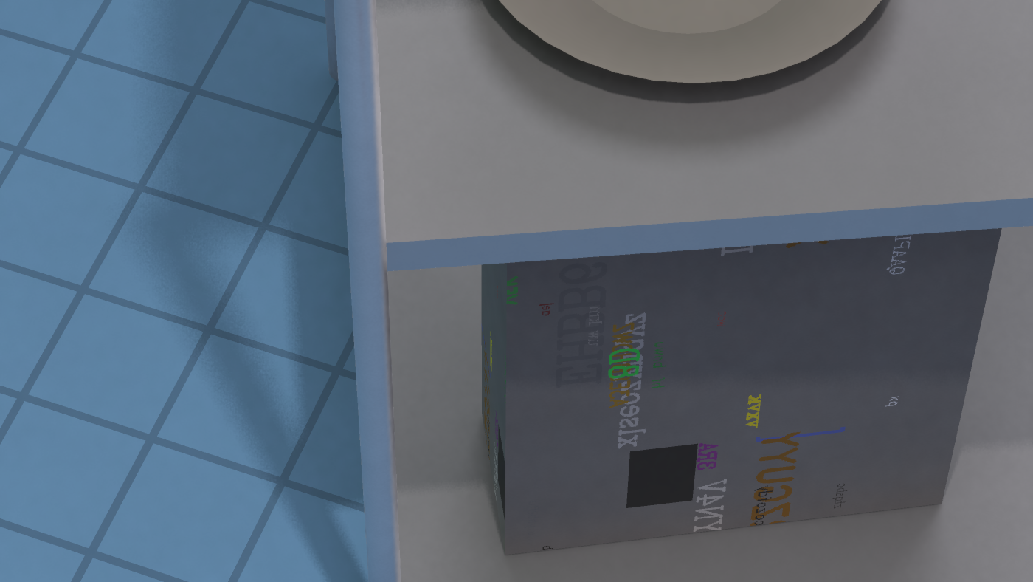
(1) For the log: distance between the spot at pixel (786, 379) and the spot at pixel (499, 382), in metres?
Solution: 0.102
(2) Tell me the distance from the viewpoint to the spot at pixel (512, 471). In metres, please.
Solution: 1.150
(3) Do you think the spot at pixel (265, 102) or the spot at pixel (786, 379) is closer to the camera?
Solution: spot at pixel (786, 379)
(4) Say the depth of the spot at pixel (887, 577). In metres, please.
Solution: 1.193
(5) How far back from the lens is the spot at pixel (807, 378), in metres?
Solution: 1.128
